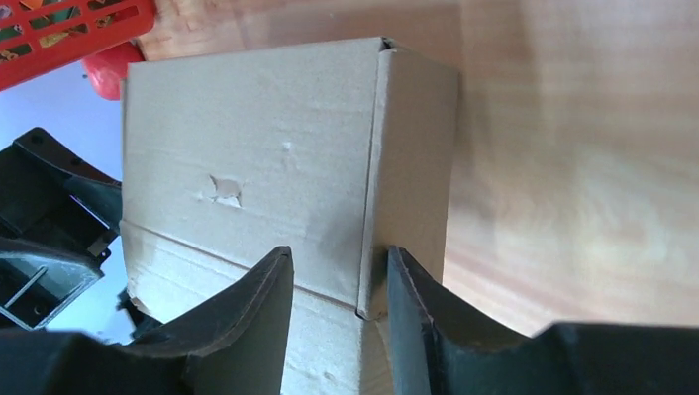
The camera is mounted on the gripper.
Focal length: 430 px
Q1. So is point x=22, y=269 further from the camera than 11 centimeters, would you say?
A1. yes

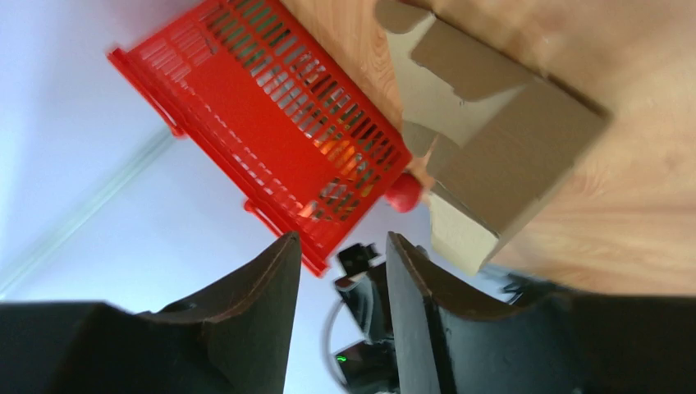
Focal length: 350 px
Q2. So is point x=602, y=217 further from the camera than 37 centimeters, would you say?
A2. no

